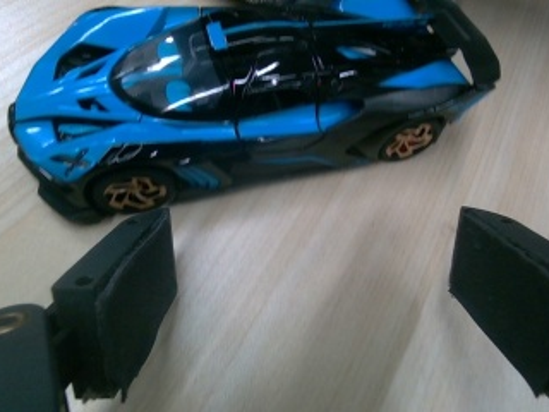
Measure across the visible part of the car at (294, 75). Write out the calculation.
Actual size ≈ 15.0 cm
Edge pixels: (11, 133), (482, 37)
Apparent size = sqrt((482 - 11)^2 + (133 - 37)^2) = 481 px
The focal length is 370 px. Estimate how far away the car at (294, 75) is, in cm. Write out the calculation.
Distance from the camera = focal length * actual size / apparent size = 370 * 15.0 / 481 = 11.5 cm
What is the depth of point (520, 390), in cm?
10.2
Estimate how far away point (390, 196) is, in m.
0.129
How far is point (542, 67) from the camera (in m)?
0.176
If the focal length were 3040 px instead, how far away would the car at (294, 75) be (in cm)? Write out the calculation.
Distance from the camera = focal length * actual size / apparent size = 3040 * 15.0 / 481 = 94.8 cm
